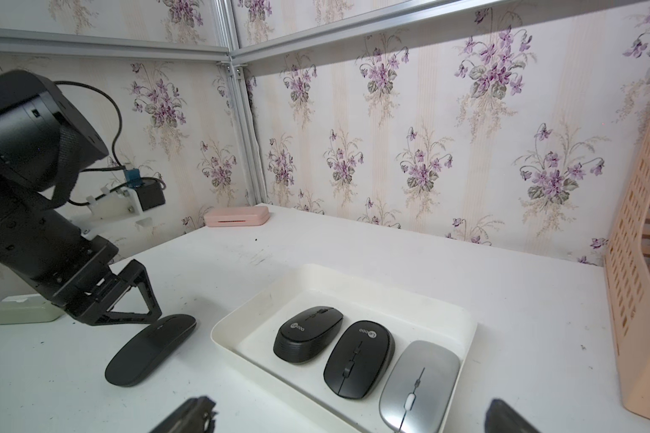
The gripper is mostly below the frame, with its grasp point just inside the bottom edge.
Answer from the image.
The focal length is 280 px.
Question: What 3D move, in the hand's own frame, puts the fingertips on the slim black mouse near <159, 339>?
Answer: The TCP reaches the slim black mouse near <159, 339> after a tool-frame translation of 23.1 centimeters to the left, 16.9 centimeters down and 21.6 centimeters forward.

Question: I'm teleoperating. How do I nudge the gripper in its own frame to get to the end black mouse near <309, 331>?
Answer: Measured from the fingertips in the gripper's frame, the end black mouse near <309, 331> lies 3.7 centimeters to the left, 14.7 centimeters down and 20.5 centimeters forward.

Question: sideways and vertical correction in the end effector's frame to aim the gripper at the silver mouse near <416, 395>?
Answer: The sideways and vertical offset from the gripper's axis to the silver mouse near <416, 395> is 7.2 centimeters to the right and 14.4 centimeters down.

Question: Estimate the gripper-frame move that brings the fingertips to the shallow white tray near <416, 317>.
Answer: Go 10.2 centimeters to the right, 15.5 centimeters down and 24.1 centimeters forward.

